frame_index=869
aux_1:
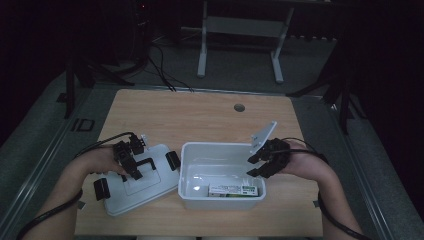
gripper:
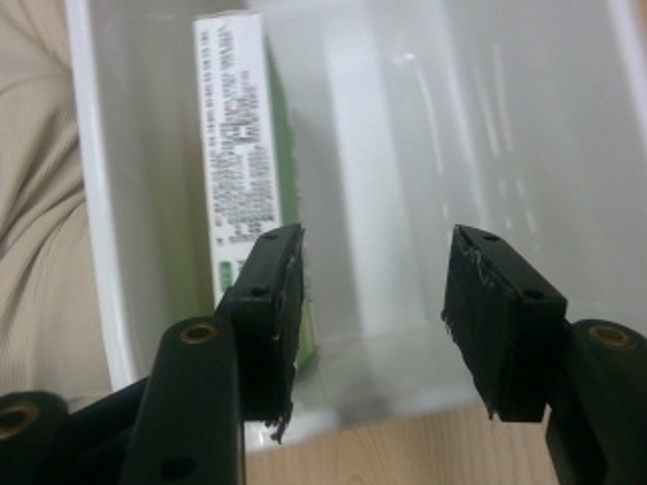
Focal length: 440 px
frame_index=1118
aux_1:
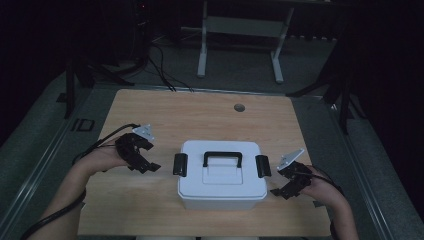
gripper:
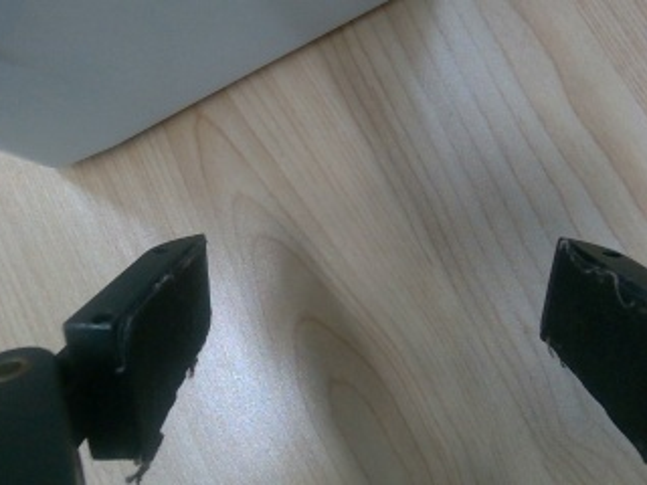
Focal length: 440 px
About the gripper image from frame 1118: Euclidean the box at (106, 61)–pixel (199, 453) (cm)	11.4
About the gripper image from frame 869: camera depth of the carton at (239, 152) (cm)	16.3
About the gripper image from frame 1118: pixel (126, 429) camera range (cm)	6.7
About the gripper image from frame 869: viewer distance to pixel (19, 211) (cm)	30.4
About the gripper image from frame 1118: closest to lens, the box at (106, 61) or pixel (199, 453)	box at (106, 61)
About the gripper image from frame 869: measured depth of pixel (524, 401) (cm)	7.7
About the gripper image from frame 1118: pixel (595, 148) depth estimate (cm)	14.1
